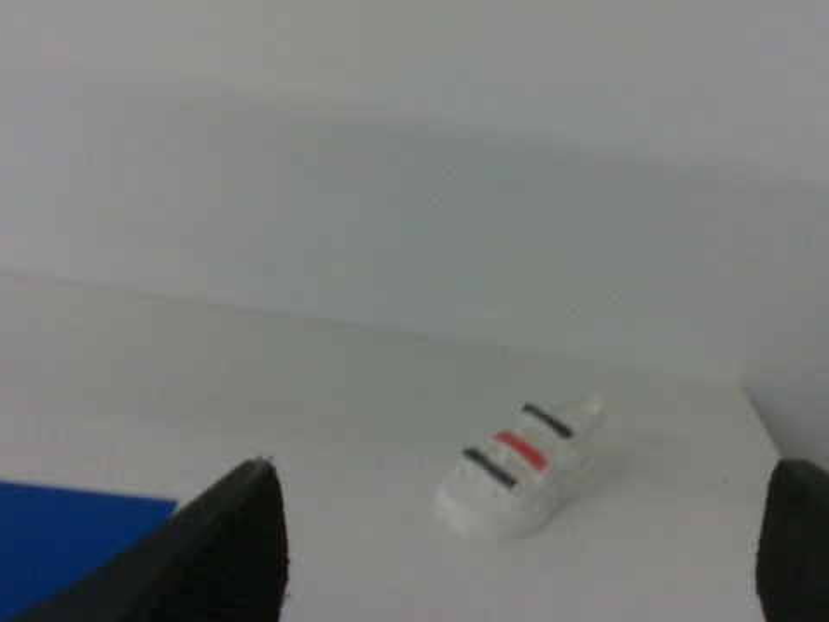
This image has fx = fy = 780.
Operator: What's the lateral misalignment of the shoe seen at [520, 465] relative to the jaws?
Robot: right 1.5 centimetres
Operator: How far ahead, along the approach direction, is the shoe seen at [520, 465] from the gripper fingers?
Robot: 28.1 centimetres
